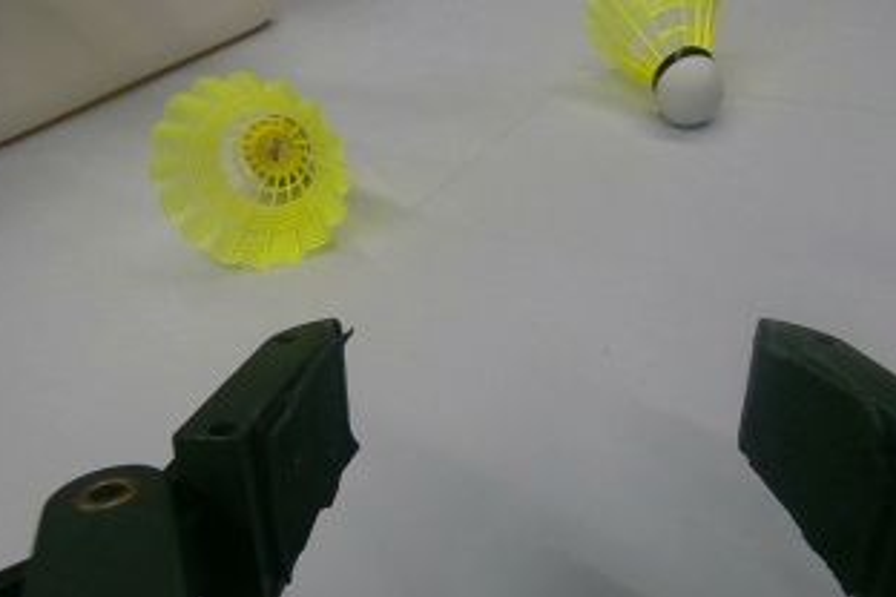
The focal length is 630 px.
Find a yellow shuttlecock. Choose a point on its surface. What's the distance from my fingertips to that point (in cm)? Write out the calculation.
Where the fingertips would meet: pixel (545, 380), depth ≈ 11.2 cm
Yellow shuttlecock: pixel (248, 173), depth ≈ 24.1 cm
Forward = object depth - fingertip depth = 24.1 - 11.2 = 12.9 cm
Right of the fingertips ≈ -10.5 cm
Down from the fingertips ≈ -7.2 cm
Straight-line distance = sqrt(forward^2 + right^2 + down^2) = sqrt(12.9^2 + (-10.5)^2 + (-7.2)^2) = 18.1 cm
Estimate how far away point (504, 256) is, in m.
0.210
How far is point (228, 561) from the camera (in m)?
0.071
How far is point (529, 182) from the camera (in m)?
0.244
